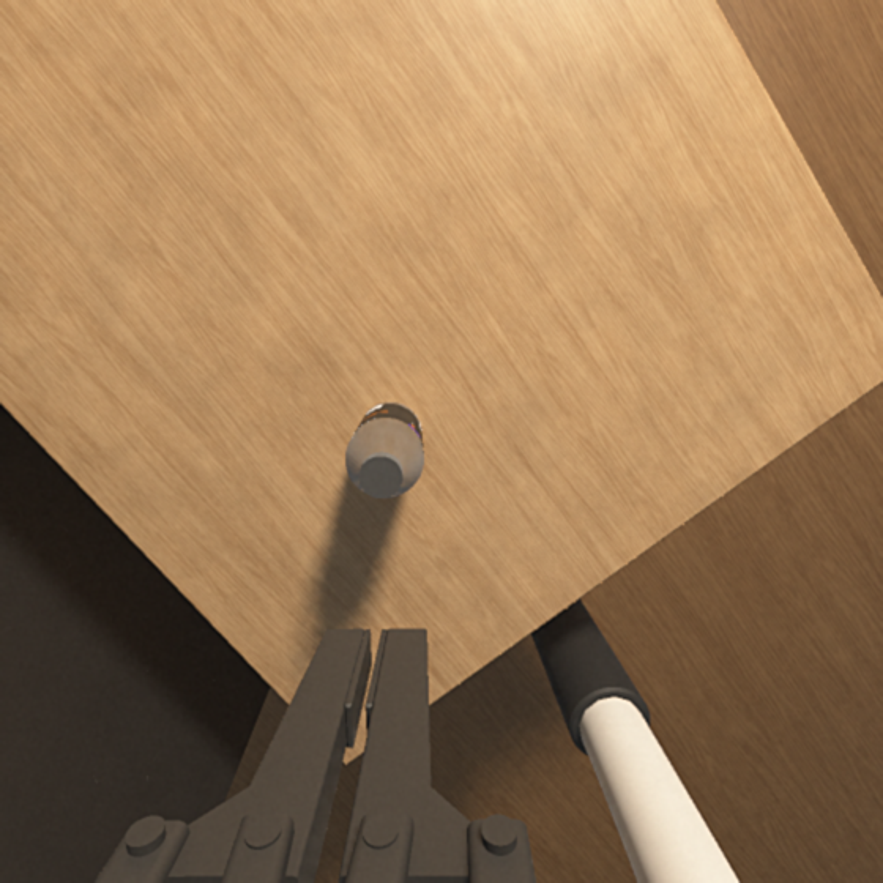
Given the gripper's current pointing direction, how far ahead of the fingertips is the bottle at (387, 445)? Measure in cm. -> about 27.9 centimeters
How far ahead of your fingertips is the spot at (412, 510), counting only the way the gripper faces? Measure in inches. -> about 16.8 inches
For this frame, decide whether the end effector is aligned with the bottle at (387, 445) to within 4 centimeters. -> yes
